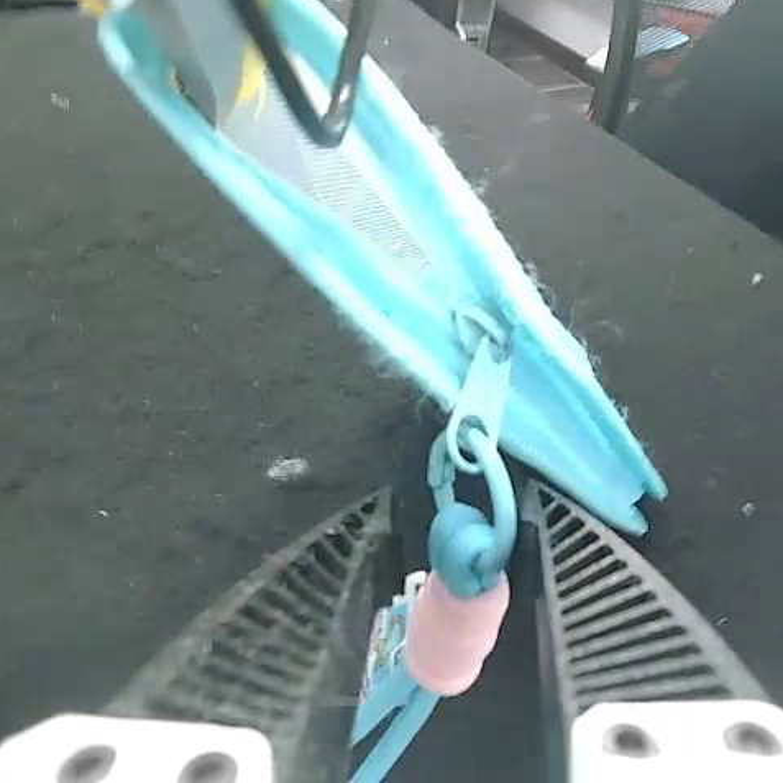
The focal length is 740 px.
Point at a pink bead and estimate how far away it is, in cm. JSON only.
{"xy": [455, 631], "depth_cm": 13.3}
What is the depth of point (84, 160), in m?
0.39
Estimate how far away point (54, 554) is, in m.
0.24
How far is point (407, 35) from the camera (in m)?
0.58
